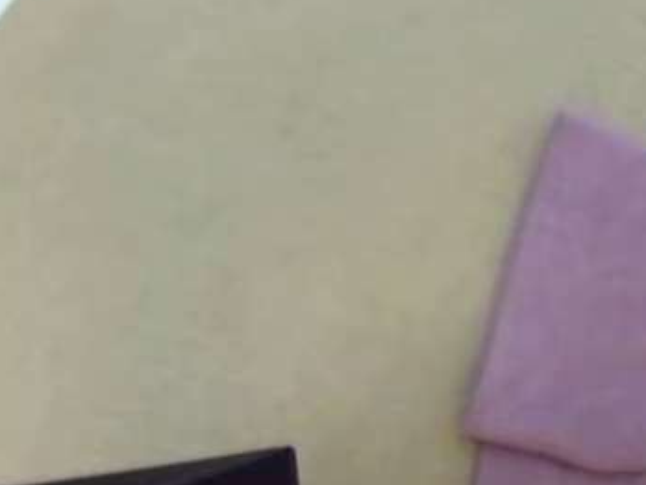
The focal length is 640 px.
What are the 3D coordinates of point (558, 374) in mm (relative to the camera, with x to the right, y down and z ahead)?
(75, 43, 192)

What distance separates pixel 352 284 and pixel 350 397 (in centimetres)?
3.7

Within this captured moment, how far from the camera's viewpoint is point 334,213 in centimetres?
21.8

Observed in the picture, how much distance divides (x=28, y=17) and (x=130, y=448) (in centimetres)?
20.1

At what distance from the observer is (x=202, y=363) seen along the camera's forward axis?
0.197m

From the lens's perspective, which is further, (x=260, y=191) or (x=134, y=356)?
(x=260, y=191)

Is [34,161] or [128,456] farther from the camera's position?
[34,161]

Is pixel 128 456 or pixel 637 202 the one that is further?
pixel 637 202

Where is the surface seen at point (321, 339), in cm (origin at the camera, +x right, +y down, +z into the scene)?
(-0.1, 3.0, 19.9)

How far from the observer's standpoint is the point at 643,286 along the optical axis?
0.672ft

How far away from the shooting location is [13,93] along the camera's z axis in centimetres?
24.6

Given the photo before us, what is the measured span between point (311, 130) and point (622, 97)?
129mm

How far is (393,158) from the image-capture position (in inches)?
8.95

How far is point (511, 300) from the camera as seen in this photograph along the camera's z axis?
0.668 ft

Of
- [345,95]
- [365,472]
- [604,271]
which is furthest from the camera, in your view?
[345,95]

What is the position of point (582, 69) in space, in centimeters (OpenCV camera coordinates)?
(10.6, -7.5, 24.7)

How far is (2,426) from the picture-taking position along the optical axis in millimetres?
189

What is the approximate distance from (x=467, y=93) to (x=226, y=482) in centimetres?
19.3

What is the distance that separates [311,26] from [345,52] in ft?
0.066

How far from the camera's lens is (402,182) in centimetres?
22.3

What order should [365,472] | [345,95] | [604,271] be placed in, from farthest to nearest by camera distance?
[345,95] > [604,271] > [365,472]

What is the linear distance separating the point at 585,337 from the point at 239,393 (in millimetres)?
114

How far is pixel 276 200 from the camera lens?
22.0 centimetres
